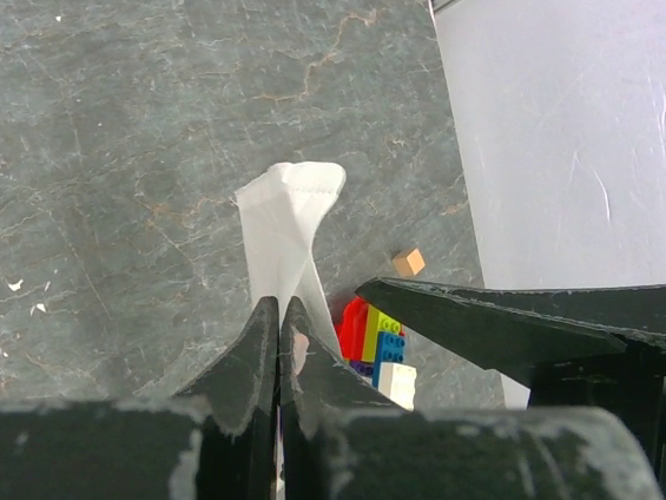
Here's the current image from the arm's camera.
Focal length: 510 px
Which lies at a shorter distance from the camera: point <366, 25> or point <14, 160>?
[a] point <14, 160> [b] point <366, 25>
a
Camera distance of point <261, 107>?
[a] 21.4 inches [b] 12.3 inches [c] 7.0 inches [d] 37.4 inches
a
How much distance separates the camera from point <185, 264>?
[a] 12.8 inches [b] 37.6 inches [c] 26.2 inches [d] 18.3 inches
d
